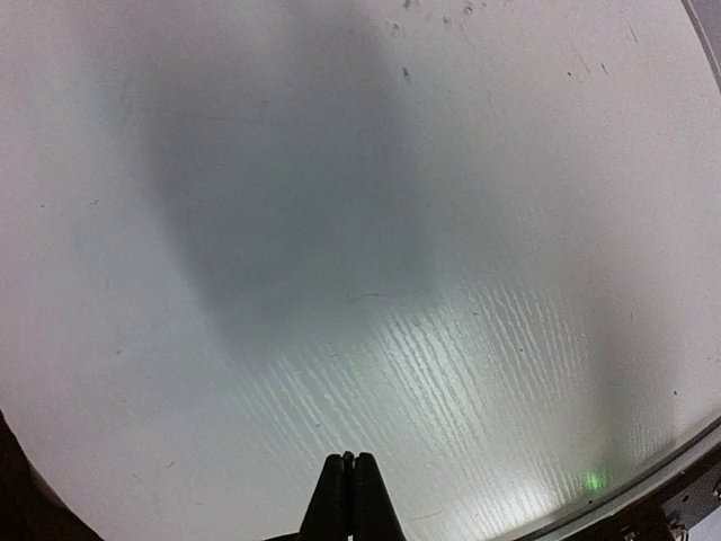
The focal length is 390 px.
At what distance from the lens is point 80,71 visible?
0.15 m

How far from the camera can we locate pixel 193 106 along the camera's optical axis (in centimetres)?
15.0

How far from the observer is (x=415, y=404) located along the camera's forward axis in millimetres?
176

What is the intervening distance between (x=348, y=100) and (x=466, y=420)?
15.7 cm

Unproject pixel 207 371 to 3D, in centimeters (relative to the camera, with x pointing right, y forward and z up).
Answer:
(-7.0, 17.7, -4.9)

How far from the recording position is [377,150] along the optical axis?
0.497 ft

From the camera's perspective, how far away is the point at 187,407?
18.3 cm

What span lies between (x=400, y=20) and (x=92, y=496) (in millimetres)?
349

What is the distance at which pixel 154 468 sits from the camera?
0.639ft

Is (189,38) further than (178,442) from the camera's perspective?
No

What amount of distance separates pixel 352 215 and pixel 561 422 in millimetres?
153

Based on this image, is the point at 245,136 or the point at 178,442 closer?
the point at 245,136

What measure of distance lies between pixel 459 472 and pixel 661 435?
140 millimetres

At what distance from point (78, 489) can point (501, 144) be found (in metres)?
0.35

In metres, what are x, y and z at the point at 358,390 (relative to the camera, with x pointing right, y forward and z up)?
(0.003, 0.175, -0.055)

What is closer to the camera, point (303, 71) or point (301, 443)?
point (303, 71)

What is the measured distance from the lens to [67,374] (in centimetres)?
18.4

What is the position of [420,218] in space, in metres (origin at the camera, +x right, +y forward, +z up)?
(0.028, 0.157, 0.022)

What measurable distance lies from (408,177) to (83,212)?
0.520 ft

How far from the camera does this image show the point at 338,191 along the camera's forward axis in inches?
6.14

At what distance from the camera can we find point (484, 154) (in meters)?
0.15
